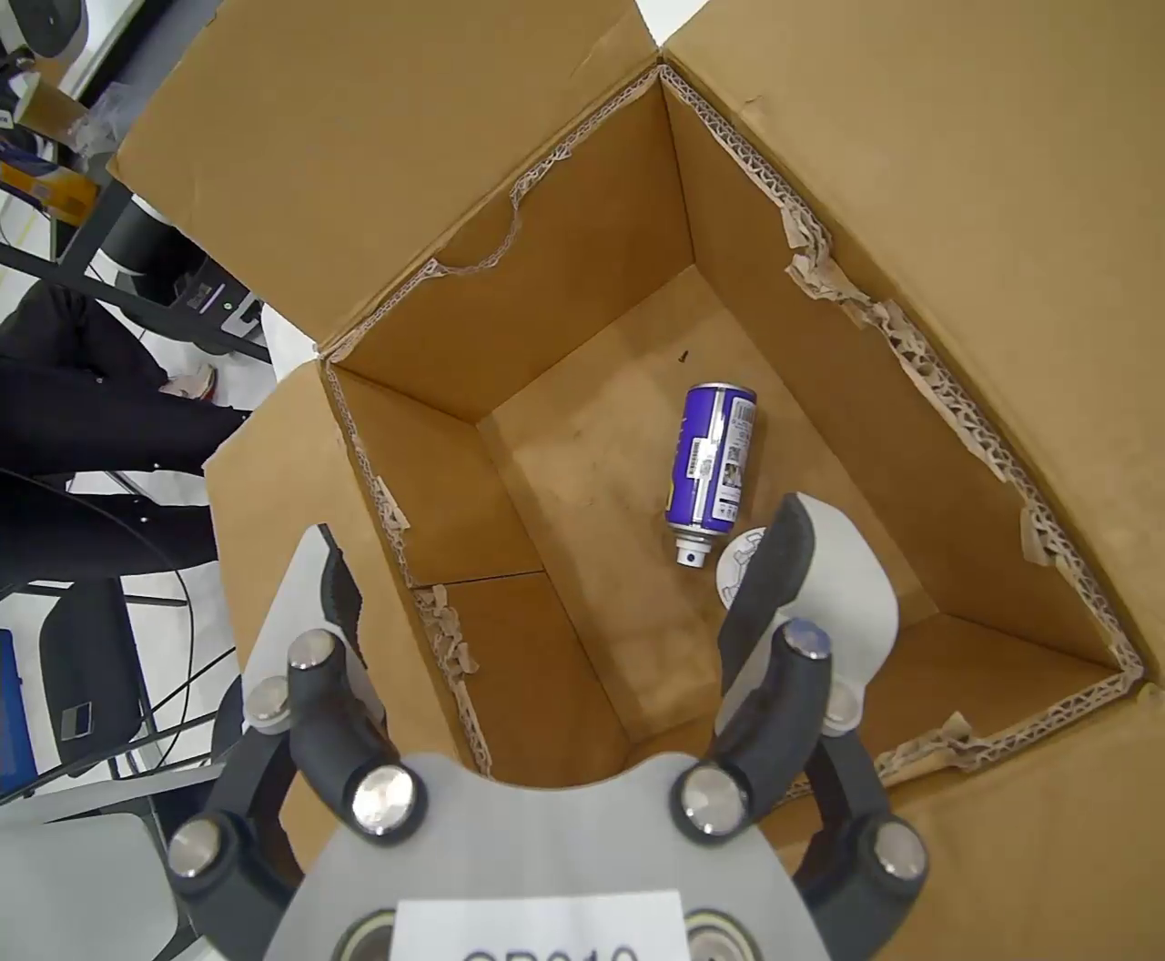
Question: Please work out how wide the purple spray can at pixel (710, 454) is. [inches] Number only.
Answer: 2

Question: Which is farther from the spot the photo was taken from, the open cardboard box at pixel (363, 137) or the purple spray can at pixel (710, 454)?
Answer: purple spray can

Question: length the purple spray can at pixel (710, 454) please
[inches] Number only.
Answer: 5

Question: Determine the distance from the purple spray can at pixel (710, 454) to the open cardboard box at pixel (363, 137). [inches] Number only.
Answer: 10

